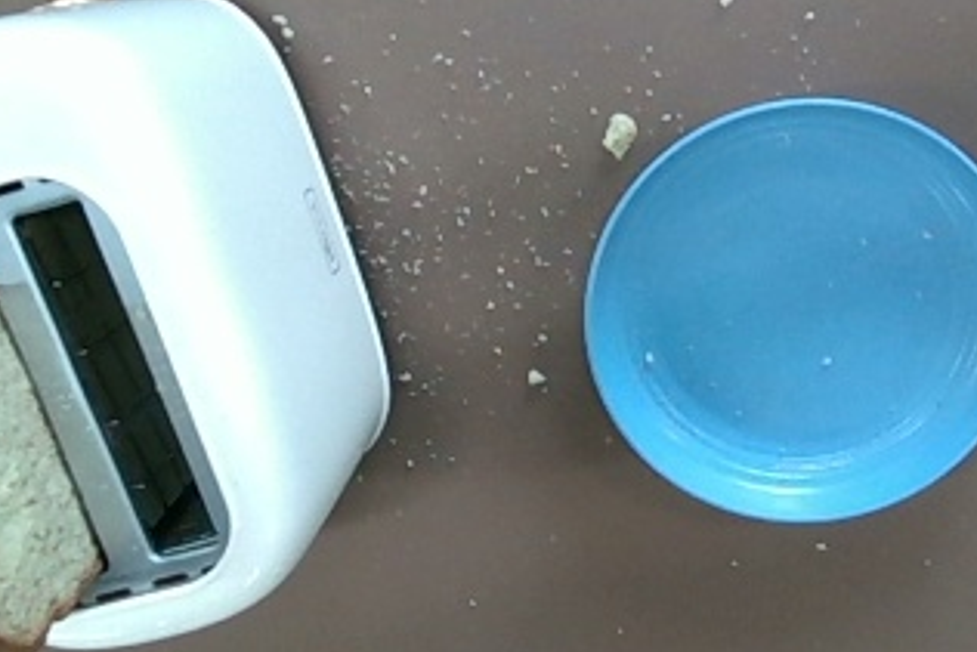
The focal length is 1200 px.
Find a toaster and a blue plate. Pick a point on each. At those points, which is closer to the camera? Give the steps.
Toaster: at (103, 152), depth ≈ 37.9 cm
Blue plate: at (805, 313), depth ≈ 55.0 cm
Depths: 37.9 < 55.0
Closer: toaster
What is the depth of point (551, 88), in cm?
53.1
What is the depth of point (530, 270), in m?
0.55
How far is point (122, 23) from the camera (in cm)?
40.9
